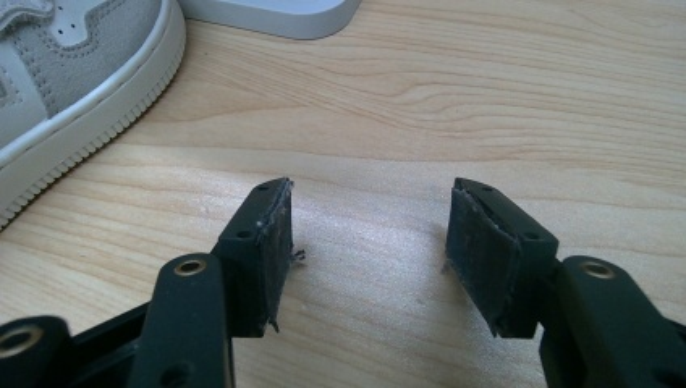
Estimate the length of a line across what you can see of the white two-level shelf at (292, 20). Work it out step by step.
True size ≈ 7.3 cm
Opposite edges: (199, 20), (350, 20)
Size in pixels = 350 - 199 = 151 px
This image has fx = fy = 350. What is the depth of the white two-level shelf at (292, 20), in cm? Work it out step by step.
Depth = focal length × true size / size in pixels = 350 × 7.3 / 151 = 16.9 cm
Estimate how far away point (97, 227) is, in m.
0.116
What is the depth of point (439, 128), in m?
0.132
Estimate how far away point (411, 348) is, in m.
0.095
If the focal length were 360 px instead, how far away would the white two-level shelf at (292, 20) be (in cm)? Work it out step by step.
Depth = focal length × true size / size in pixels = 360 × 7.3 / 151 = 17.4 cm
